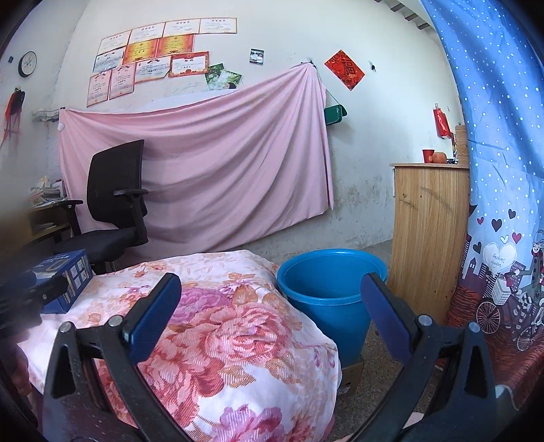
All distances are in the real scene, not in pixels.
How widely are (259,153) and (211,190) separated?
14.79 inches

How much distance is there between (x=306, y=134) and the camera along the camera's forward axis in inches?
51.42

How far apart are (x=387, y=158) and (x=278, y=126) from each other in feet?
3.50

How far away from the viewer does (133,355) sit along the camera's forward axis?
52 millimetres

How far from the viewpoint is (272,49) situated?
119.8 cm

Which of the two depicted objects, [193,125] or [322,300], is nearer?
[322,300]

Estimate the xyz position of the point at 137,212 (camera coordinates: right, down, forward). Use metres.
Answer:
(-0.590, -0.018, 0.810)

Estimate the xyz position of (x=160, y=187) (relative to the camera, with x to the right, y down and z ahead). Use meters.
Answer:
(-0.634, -0.170, 1.105)

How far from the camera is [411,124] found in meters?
1.68

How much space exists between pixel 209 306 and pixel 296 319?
13.5cm

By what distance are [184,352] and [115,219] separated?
1156 millimetres

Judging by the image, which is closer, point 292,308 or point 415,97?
point 292,308

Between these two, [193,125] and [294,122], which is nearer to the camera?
[193,125]

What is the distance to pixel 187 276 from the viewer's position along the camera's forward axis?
437 millimetres

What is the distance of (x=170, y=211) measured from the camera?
1.16 m

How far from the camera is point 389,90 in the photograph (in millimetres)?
1539

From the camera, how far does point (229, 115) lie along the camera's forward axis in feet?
3.84

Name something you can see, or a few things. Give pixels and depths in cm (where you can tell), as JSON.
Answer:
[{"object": "blue plastic bucket", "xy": [326, 289], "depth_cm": 58.4}, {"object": "blue curtain", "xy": [503, 170]}, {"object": "wooden cabinet", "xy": [428, 238], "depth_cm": 65.0}, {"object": "carton", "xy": [70, 277]}]
